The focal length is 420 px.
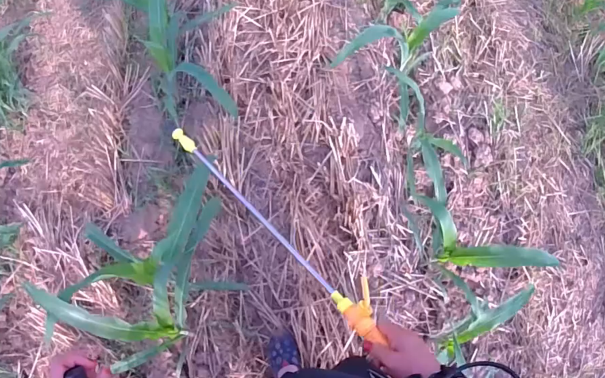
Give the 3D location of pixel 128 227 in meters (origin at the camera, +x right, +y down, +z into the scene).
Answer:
(-0.521, 0.099, 1.174)

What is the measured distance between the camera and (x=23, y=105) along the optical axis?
124.8 centimetres

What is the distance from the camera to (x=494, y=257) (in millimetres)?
932

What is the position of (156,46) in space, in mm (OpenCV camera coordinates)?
(-399, -418, 1074)

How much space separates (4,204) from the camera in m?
1.256

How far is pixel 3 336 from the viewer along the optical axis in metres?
1.116

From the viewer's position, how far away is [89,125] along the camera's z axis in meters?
1.267

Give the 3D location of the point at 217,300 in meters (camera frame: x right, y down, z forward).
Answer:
(-0.239, 0.308, 1.117)

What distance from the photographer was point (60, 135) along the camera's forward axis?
1287 mm

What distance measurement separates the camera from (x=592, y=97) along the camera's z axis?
1370 millimetres

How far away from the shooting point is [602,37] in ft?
4.638

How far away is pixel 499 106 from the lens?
4.371 ft

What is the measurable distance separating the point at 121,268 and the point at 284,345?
519 mm
